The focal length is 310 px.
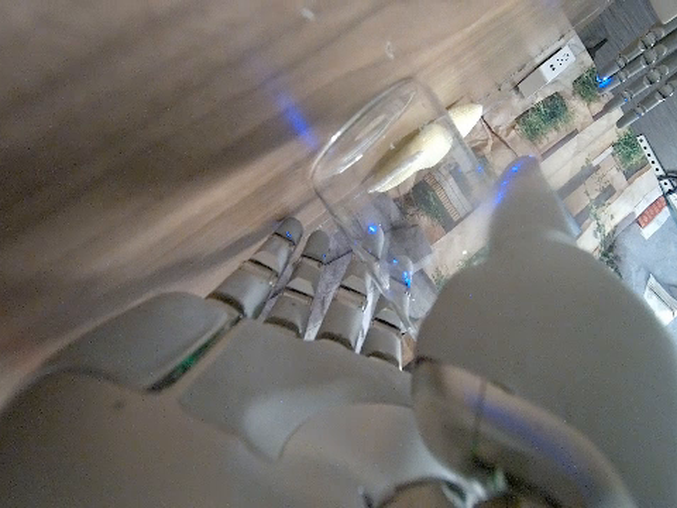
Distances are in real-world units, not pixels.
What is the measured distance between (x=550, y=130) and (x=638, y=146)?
0.356m

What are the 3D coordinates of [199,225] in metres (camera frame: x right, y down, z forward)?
(-0.046, -0.009, 0.107)

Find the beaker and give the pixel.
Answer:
(392, 170)

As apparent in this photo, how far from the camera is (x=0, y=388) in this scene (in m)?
0.109

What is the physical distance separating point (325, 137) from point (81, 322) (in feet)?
0.331

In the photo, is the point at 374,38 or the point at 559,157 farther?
the point at 559,157

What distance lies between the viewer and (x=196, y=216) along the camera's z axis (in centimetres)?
9.9

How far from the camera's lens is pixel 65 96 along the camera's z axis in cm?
4.1

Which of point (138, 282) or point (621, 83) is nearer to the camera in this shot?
point (138, 282)

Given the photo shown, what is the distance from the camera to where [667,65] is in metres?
0.381

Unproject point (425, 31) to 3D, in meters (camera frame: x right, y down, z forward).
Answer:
(0.028, -0.065, 0.100)

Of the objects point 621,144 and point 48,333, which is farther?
point 621,144

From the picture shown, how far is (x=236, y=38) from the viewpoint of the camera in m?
0.051

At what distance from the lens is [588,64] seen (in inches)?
36.87

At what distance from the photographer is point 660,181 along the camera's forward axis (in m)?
1.753

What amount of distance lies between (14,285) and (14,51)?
2.04 inches

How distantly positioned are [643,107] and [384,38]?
1.785 feet

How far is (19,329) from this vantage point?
0.083m
